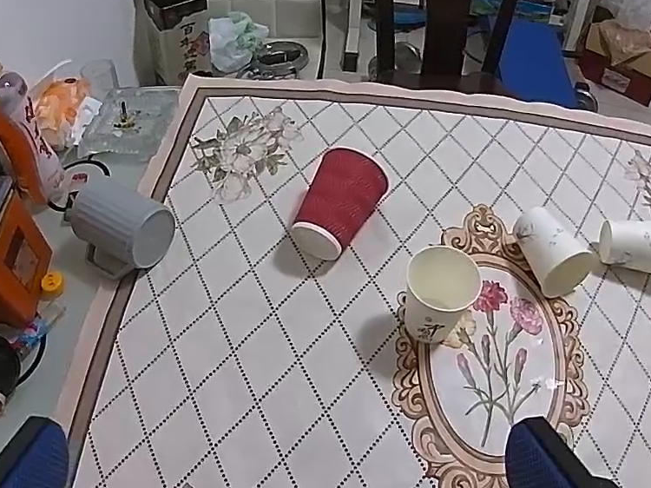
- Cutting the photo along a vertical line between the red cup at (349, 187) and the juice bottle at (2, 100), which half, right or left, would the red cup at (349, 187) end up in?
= right
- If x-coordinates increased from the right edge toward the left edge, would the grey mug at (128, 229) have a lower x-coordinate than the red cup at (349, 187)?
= no
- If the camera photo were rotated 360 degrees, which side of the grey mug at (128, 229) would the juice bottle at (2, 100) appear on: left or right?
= left
